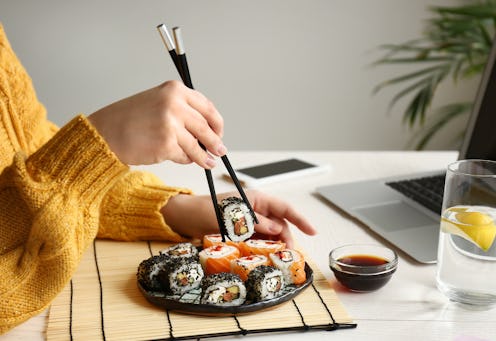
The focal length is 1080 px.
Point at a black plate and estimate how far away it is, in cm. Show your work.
Position in the image: (220, 311)
Opposite edges: (152, 303), (312, 281)
Apparent span = √((312 − 152)² + (303 − 281)²) = 162 px
Real span ≈ 15.1 cm
Distance = focal length × real span / apparent span = 1080 × 15.1 / 162 = 100.7 cm
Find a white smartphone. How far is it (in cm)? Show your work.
Position in the image: (276, 171)
Opposite edges: (224, 176), (328, 165)
Apparent span = √((328 − 224)² + (176 − 165)²) = 105 px
Real span ≈ 14.0 cm
Distance = focal length × real span / apparent span = 1080 × 14.0 / 105 = 144.0 cm
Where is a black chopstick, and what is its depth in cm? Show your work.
Position in the image: (189, 84)
Opposite edges: (163, 24), (225, 240)
Apparent span = √((225 − 163)² + (240 − 24)²) = 225 px
Real span ≈ 20.8 cm
Distance = focal length × real span / apparent span = 1080 × 20.8 / 225 = 99.8 cm
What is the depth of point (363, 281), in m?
1.05
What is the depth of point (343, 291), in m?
1.07
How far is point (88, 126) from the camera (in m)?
1.02
